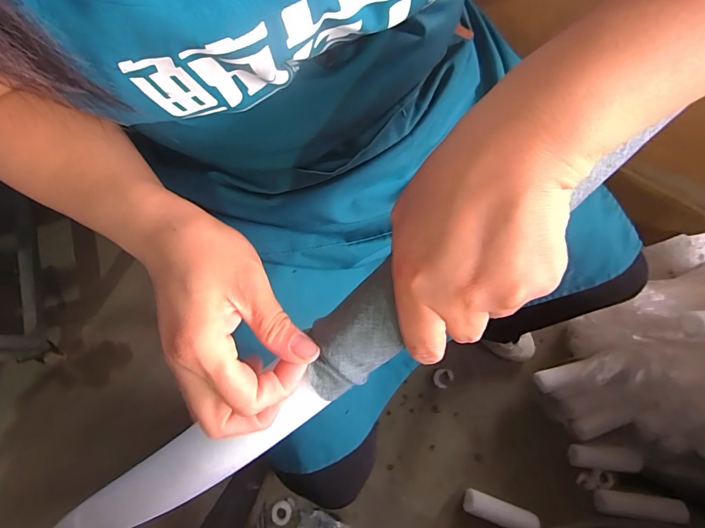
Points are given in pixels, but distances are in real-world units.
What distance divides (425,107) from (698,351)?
30.49 inches

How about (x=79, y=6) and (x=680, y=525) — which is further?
(x=680, y=525)

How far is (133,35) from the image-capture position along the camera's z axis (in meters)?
0.143

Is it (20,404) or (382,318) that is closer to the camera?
(382,318)

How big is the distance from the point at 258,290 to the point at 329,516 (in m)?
0.747

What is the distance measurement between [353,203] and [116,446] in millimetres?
817

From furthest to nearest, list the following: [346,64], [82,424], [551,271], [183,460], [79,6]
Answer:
[82,424]
[183,460]
[346,64]
[551,271]
[79,6]

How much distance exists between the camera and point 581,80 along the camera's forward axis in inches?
6.36

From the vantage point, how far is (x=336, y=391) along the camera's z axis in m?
0.229

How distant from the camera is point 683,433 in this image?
781mm

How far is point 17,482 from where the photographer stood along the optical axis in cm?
77.8

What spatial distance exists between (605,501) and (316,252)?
0.900 m

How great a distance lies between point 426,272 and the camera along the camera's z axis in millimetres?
185

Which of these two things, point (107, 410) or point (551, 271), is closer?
point (551, 271)

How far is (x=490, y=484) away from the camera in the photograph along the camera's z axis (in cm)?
86.9

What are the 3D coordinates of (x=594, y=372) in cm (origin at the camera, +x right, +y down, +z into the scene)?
(46.3, 20.7, 81.6)

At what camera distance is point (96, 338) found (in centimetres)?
88.6

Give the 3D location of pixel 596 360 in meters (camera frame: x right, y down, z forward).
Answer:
(0.473, 0.186, 0.826)

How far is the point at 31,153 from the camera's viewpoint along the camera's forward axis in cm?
22.7

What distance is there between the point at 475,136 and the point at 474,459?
0.872 metres

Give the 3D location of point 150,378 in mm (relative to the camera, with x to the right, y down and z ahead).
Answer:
(-467, 262, 867)

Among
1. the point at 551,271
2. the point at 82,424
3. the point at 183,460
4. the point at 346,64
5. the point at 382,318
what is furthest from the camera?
the point at 82,424
